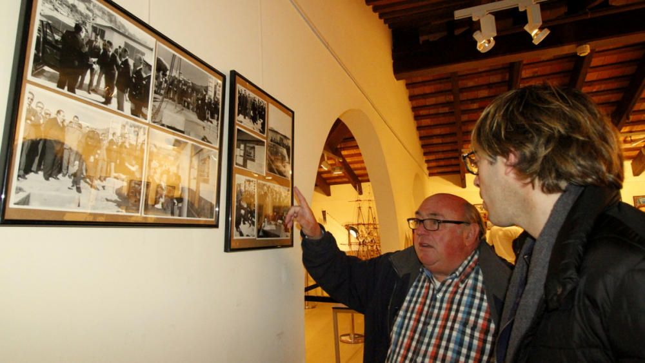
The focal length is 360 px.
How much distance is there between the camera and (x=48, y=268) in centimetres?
87

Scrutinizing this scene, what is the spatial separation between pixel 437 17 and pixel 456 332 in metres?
5.21

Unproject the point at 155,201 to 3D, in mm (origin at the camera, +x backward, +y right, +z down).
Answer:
(-1133, -530, 63)

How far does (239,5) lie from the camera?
1.76m

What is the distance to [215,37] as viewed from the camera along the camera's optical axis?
5.08ft

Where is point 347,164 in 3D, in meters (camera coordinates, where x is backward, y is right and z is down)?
(-10.88, 0.77, -0.53)

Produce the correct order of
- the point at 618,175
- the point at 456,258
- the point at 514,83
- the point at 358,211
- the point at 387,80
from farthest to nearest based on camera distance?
1. the point at 358,211
2. the point at 514,83
3. the point at 387,80
4. the point at 456,258
5. the point at 618,175

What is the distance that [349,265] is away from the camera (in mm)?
2176

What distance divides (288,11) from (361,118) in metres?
2.15

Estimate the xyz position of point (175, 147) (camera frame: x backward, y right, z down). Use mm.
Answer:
(-1228, -505, -115)

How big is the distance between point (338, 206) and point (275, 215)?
10.7 metres

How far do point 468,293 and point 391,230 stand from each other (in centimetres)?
399

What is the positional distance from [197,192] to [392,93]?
16.9ft

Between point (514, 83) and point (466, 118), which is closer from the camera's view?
point (514, 83)

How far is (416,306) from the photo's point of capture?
5.92 ft

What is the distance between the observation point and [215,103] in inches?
57.6

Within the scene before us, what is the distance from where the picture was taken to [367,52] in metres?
4.51

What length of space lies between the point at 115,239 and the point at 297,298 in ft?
4.13

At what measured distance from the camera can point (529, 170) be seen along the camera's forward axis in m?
0.91

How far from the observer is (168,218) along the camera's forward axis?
1.19 m

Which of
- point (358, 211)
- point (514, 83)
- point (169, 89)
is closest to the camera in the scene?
point (169, 89)

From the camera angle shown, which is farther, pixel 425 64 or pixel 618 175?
pixel 425 64

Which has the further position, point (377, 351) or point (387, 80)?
point (387, 80)
